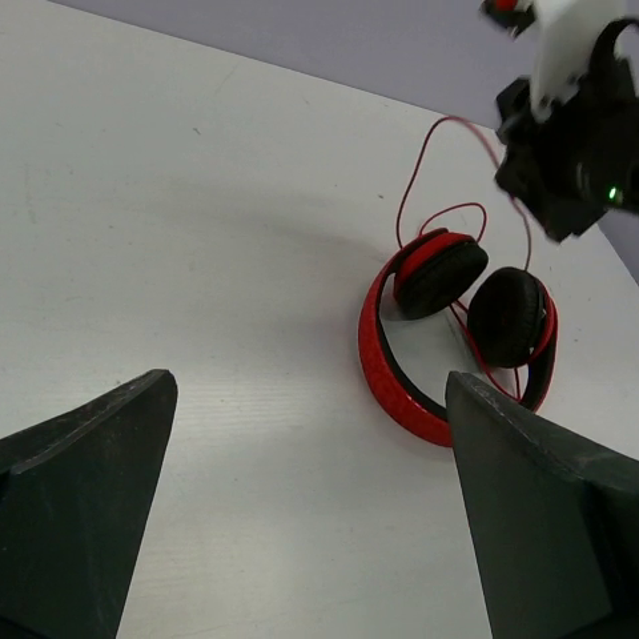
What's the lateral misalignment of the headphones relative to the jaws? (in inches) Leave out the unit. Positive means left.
-6.2

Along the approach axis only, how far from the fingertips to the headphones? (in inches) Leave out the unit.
7.7

